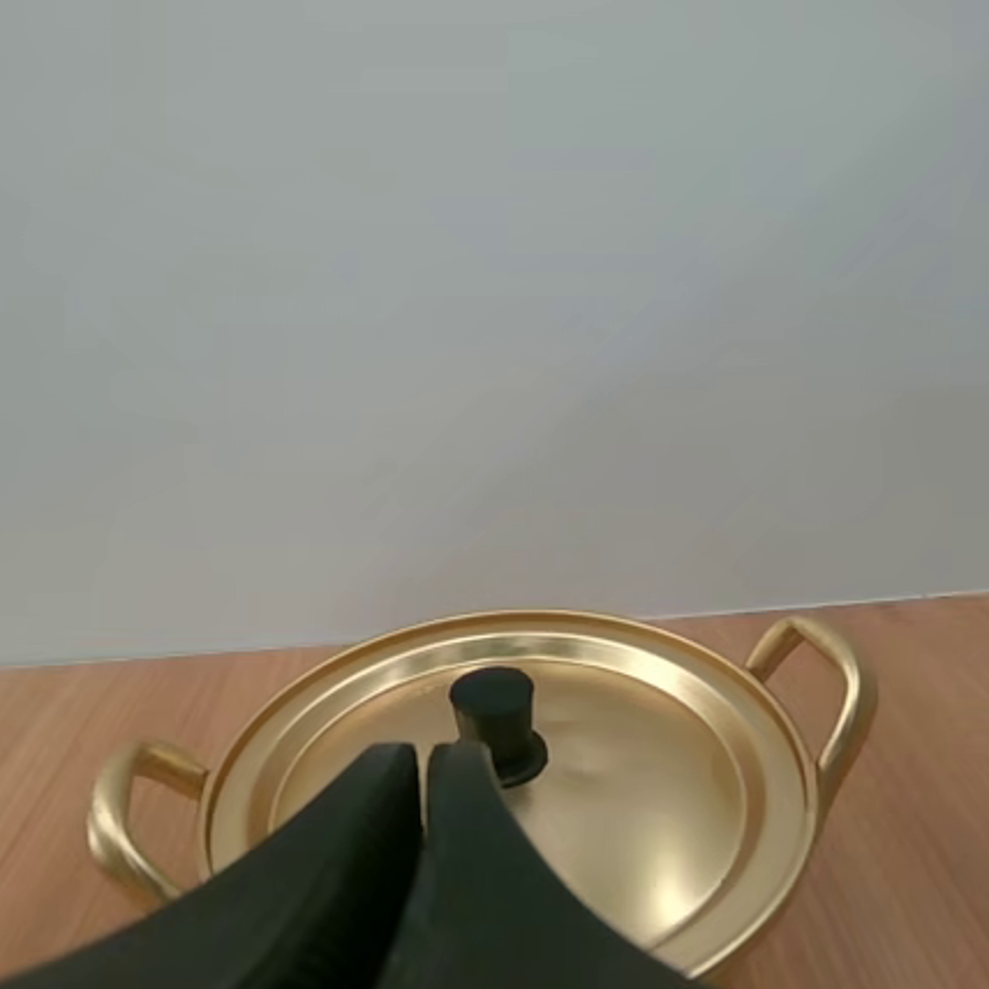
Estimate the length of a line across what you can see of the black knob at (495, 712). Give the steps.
Physical size ≈ 3.3 cm
Opposite edges: (486, 669), (511, 787)
Size in pixels = √((511 − 486)² + (787 − 669)²) = 121 px
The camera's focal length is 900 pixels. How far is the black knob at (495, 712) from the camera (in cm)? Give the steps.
Depth = focal length × physical size / size in pixels = 900 × 3.3 / 121 = 24.5 cm
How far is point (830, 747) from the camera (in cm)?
24.5
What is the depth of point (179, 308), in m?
0.370
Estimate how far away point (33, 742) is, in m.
0.389
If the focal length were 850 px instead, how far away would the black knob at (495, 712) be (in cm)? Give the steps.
Depth = focal length × physical size / size in pixels = 850 × 3.3 / 121 = 23.2 cm
